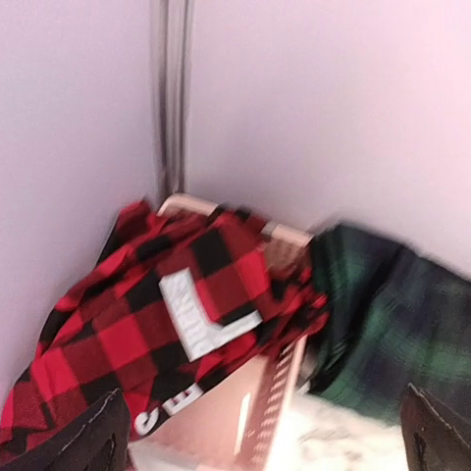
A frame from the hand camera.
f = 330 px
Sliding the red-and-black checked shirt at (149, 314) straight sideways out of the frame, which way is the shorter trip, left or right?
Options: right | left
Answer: left
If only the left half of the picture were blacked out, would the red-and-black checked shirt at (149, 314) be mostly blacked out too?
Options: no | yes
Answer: yes
